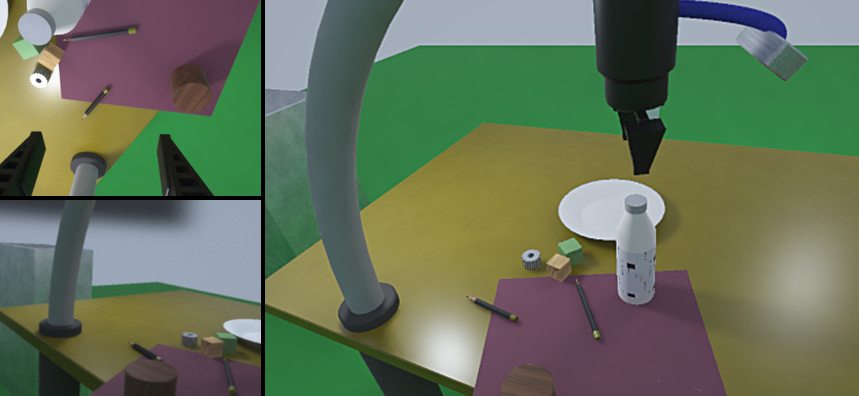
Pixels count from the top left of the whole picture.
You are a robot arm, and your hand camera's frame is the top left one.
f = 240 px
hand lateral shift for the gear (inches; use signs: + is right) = -5.3
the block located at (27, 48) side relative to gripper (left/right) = left
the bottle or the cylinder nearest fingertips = bottle
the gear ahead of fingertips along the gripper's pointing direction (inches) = 10.6
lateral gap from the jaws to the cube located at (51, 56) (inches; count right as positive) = -4.1
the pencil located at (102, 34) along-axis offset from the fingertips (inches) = 10.8
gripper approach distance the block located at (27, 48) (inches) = 10.3
